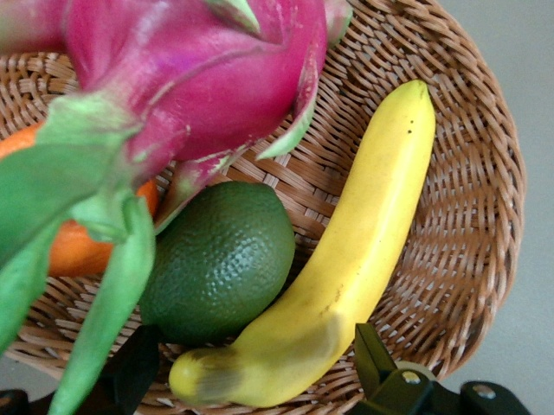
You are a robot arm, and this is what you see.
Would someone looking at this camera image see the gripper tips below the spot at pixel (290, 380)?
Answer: no
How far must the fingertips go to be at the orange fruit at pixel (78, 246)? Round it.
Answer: 9 cm
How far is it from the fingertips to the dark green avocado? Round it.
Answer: 5 cm
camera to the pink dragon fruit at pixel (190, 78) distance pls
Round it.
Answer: 12 cm
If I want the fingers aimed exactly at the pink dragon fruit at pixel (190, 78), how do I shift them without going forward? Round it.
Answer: left: 2 cm, up: 11 cm
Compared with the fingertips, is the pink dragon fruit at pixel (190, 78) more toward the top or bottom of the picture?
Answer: top
